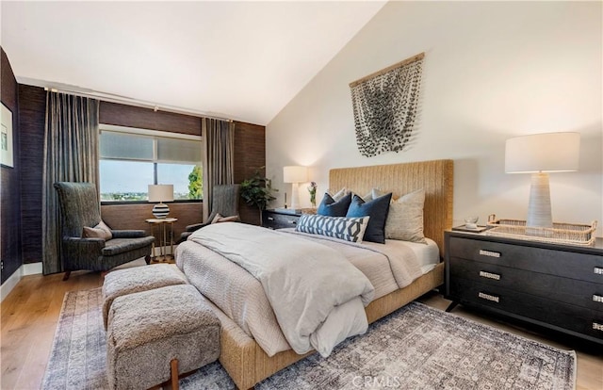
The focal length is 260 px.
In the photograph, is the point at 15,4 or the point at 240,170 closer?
the point at 15,4

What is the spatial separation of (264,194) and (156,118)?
2231 millimetres

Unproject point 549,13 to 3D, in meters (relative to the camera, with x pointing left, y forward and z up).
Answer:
(-2.03, 2.16, 1.49)

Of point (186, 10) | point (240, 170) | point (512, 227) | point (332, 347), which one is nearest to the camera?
point (332, 347)

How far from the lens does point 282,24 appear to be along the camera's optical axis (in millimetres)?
3193

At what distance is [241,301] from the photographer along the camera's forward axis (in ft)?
4.88

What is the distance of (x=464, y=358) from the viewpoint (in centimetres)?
169

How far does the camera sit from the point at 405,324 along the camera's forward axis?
2.12 metres

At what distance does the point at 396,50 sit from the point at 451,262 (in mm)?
2499

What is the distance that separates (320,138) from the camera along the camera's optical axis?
13.9ft

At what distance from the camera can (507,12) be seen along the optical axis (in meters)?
2.37

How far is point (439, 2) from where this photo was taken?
2787 mm

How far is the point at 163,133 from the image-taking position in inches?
176

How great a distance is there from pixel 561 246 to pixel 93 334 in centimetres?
341

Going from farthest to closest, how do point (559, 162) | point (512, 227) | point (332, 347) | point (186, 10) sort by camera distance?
point (186, 10)
point (512, 227)
point (559, 162)
point (332, 347)

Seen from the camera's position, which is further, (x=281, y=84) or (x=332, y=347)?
(x=281, y=84)

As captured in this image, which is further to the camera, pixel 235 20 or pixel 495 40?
pixel 235 20

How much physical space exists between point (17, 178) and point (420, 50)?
198 inches

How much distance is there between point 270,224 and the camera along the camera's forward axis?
446 centimetres

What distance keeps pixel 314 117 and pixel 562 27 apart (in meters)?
2.91

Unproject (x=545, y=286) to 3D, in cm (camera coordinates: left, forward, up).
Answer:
(-170, 184, -64)

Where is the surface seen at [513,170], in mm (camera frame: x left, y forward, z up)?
(-1630, 2031, 185)

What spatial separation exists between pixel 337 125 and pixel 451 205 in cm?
194
